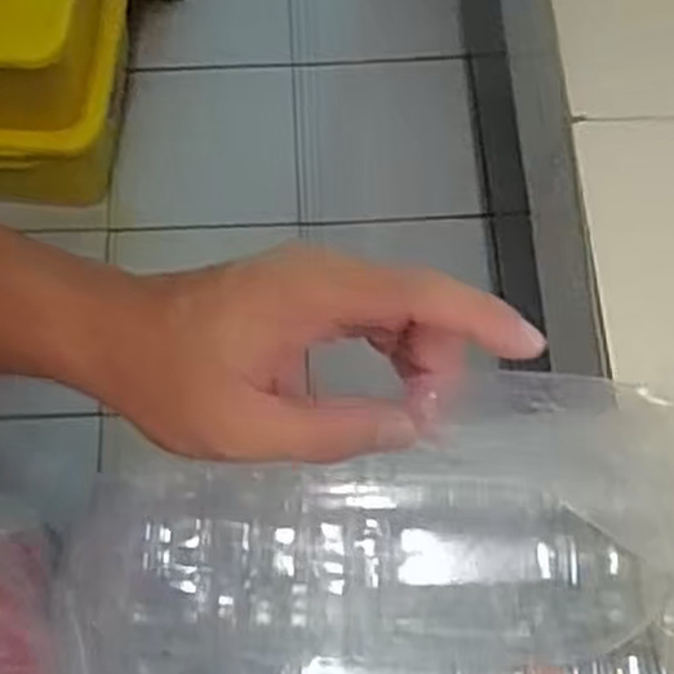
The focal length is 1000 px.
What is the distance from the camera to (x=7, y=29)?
47.43 inches

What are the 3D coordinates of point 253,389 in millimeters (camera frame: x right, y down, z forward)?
(-28, 17, 333)

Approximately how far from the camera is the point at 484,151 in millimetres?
1743

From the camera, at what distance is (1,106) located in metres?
1.354

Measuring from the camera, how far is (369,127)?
175.2 centimetres

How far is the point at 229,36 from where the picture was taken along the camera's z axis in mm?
2020

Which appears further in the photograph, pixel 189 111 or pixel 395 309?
pixel 189 111

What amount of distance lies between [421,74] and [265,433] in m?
1.446

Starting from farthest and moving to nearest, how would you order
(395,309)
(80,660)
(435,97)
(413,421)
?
1. (435,97)
2. (80,660)
3. (413,421)
4. (395,309)

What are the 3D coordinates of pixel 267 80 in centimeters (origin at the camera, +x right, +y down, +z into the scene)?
(-12.0, -44.6, 171.3)

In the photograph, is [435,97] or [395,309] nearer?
[395,309]

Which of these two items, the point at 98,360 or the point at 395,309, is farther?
the point at 98,360

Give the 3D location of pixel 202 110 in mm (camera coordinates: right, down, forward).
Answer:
(-240, -404, 1754)

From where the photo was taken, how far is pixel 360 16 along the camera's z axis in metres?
1.976

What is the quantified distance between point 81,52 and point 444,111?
2.128 ft

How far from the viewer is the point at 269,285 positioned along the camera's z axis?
0.334 meters

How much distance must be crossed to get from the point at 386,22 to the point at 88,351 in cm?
175.6

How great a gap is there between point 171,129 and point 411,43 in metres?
0.535

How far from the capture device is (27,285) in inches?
14.15

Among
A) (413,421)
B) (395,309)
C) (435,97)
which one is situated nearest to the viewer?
(395,309)

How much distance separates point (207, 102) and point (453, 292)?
1.510 metres

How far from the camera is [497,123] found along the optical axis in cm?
170.8
